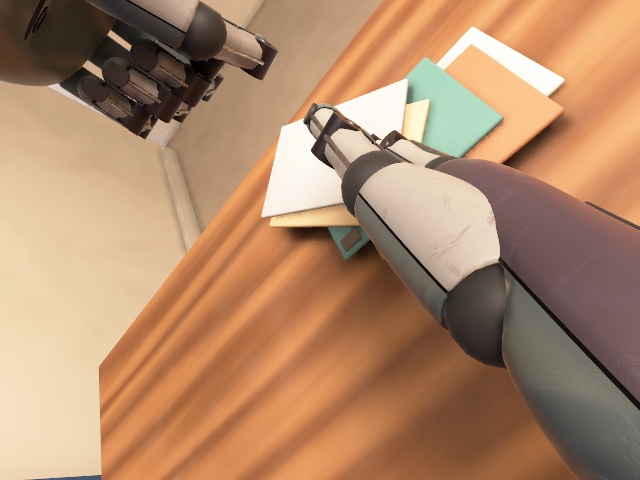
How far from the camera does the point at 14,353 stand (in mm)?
1046

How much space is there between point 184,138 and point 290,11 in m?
1.018

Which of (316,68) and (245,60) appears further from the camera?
(316,68)

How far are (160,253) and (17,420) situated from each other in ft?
3.034

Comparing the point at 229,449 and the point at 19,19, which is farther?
the point at 229,449

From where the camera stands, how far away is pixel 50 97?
2.177 m

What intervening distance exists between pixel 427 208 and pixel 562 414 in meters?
0.049

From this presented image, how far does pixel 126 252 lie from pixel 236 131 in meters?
0.902

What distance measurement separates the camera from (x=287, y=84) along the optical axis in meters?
1.999

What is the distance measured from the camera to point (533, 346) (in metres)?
0.066

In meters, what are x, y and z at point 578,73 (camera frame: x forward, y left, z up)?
(0.230, -0.145, 0.093)

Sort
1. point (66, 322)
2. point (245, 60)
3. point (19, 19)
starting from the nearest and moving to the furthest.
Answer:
point (19, 19) → point (245, 60) → point (66, 322)

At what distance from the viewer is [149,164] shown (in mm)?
2372

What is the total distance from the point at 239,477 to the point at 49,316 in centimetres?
114.9

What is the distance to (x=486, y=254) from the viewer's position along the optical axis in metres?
0.082

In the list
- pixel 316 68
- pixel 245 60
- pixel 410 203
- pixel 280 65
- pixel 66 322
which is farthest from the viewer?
pixel 280 65

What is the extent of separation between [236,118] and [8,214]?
1.200 metres

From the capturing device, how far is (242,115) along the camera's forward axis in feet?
7.262

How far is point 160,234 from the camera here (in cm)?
190.4

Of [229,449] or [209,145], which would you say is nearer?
[229,449]

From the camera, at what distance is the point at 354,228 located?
0.278m

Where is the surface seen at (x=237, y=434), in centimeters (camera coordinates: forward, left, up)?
(31.9, 6.4, -15.1)

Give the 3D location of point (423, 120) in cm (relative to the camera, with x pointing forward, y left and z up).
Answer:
(26.8, -6.8, 7.8)
